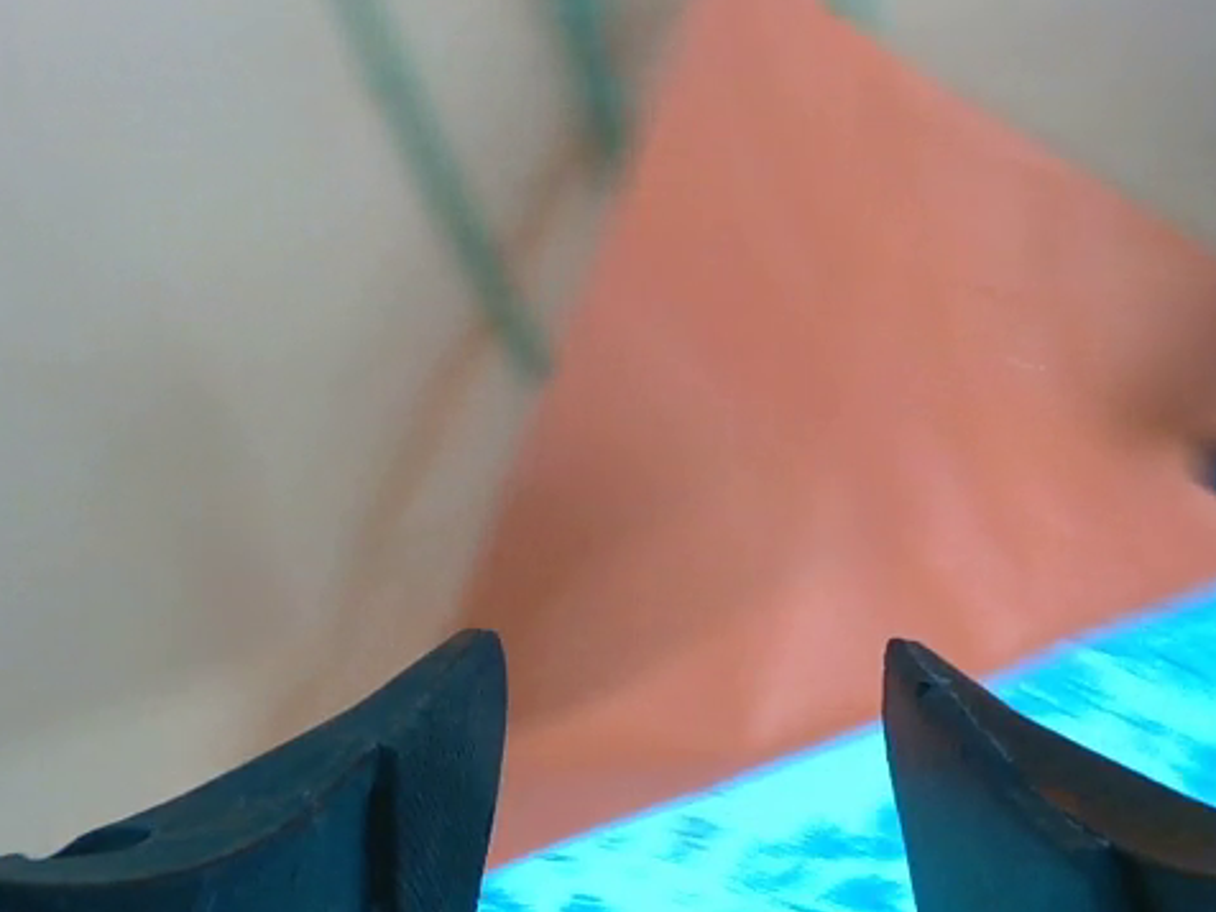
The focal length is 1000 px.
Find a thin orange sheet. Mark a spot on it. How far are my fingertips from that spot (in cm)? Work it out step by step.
Where the fingertips would meet: pixel (691, 654), depth ≈ 14.9 cm
Thin orange sheet: pixel (892, 384), depth ≈ 26.9 cm
Forward = object depth − fingertip depth = 26.9 − 14.9 = 12.0 cm
Right of the fingertips ≈ 5.5 cm
Down from the fingertips ≈ -5.7 cm
Total distance = √(forward² + right² + down²) = √(12.0² + 5.5² + (-5.7)²) = 14.4 cm
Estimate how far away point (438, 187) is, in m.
0.247
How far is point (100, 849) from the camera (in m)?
0.071
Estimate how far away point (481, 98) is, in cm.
24.8
